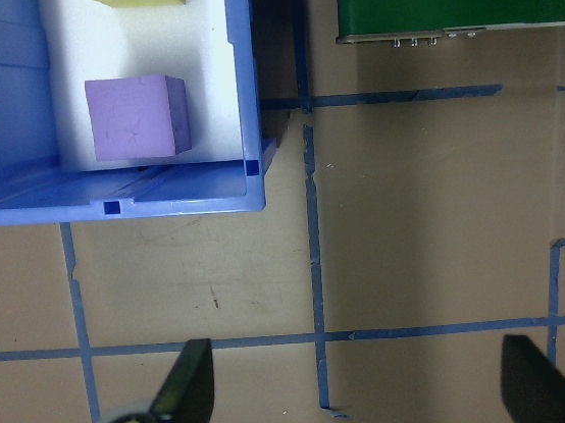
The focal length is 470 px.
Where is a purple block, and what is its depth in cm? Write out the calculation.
Location: (138, 114)
Edges: (91, 121), (186, 113)
Span in pixels = √((186 − 91)² + (121 − 113)²) = 95 px
Actual span ≈ 7.2 cm
Distance = focal length × actual span / span in pixels = 470 × 7.2 / 95 = 35.6 cm
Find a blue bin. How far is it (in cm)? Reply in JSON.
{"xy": [30, 189], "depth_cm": 36.5}
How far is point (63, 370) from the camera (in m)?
0.487
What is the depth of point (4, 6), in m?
0.349
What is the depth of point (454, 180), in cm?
45.0
